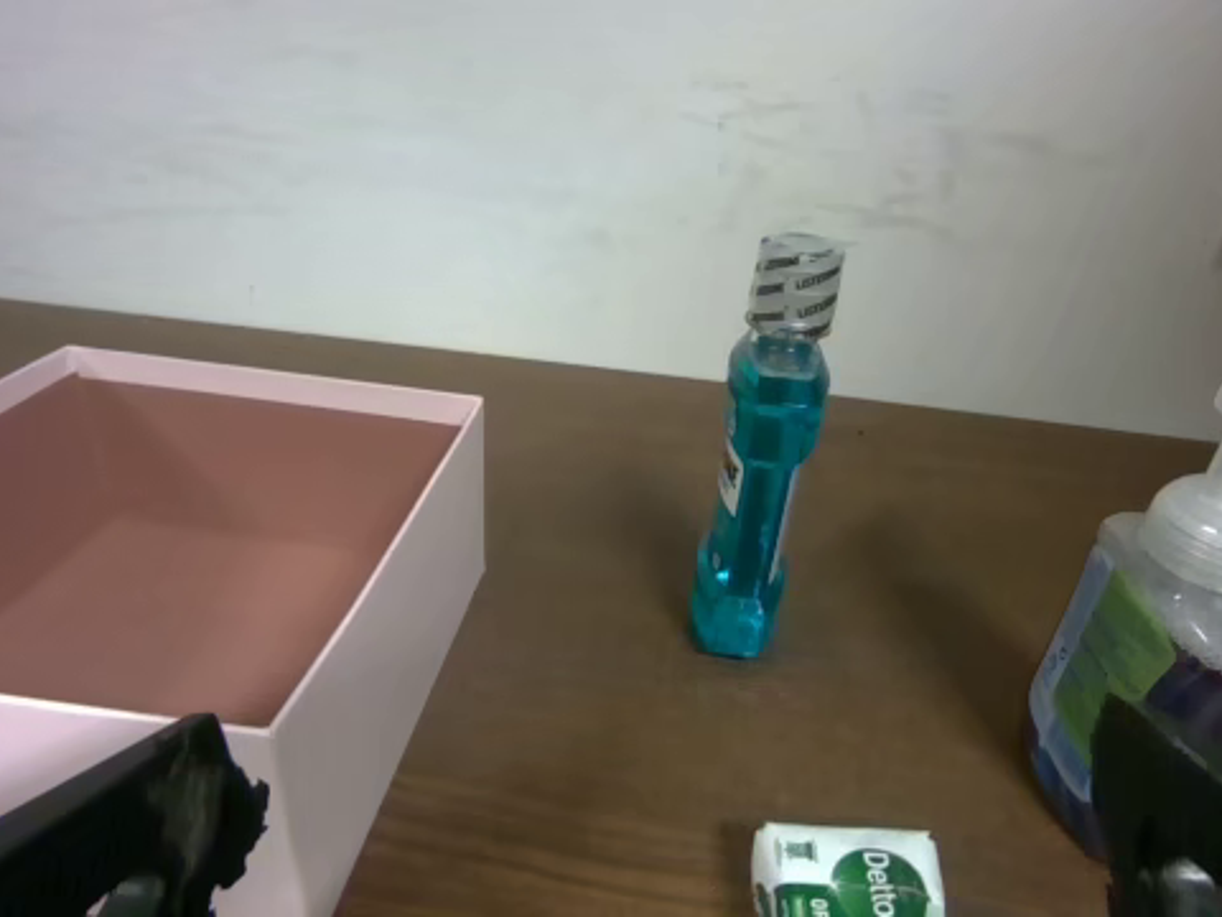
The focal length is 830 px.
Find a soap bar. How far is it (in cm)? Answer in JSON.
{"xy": [826, 869], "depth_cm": 24.1}
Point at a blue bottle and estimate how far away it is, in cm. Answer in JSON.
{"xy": [775, 365], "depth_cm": 29.9}
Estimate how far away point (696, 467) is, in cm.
50.8
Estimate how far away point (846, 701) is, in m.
0.344
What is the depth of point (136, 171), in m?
0.599
